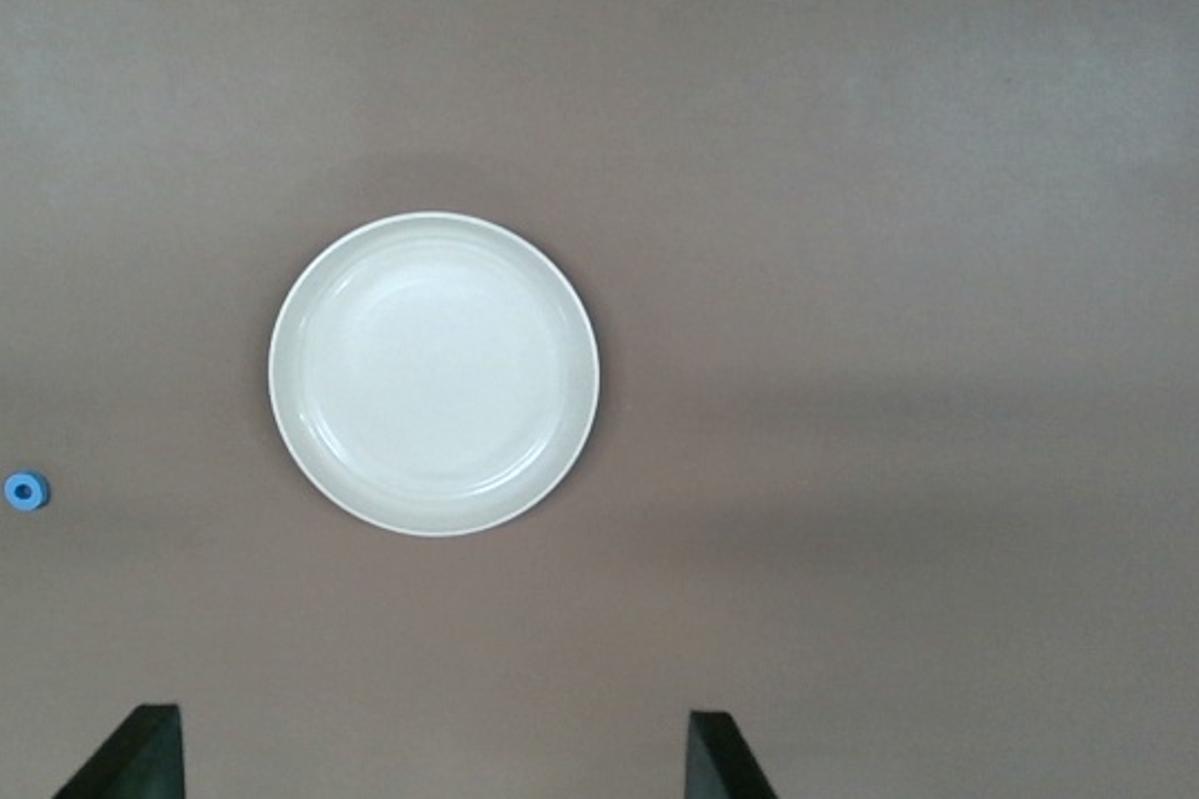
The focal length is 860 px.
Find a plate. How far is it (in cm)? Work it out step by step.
Position in the image: (436, 378)
Edge pixels: (269, 373), (598, 373)
Apparent size = 598 - 269 = 329 px
Physical size ≈ 19.9 cm
Depth = focal length · physical size / apparent size = 860 · 19.9 / 329 = 52.0 cm
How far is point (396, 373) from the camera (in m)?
0.54
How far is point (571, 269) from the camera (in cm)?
52.6
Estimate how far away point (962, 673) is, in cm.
58.5
